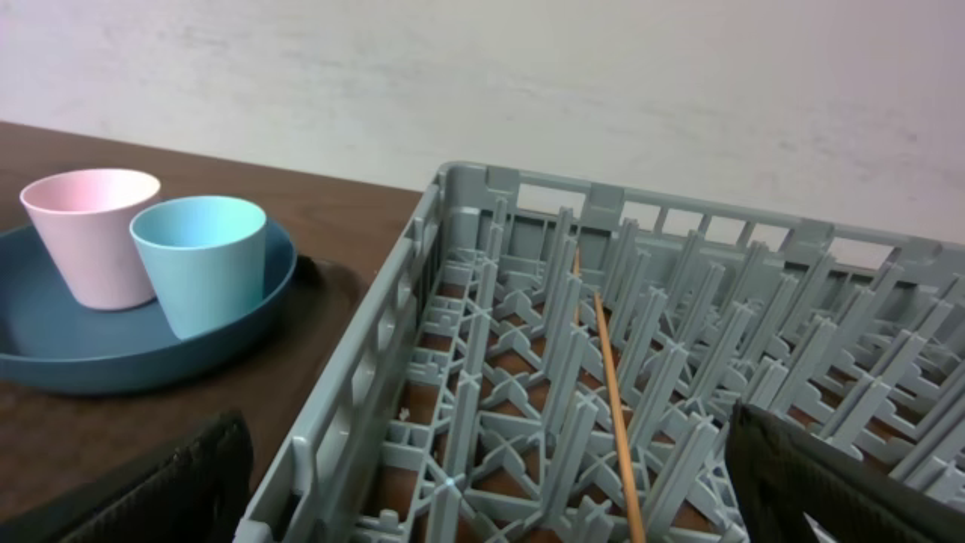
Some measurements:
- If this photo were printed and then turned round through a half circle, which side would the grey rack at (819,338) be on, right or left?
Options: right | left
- left
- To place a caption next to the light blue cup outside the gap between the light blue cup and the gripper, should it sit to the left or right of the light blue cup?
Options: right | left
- left
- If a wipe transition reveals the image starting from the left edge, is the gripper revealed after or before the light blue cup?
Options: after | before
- after
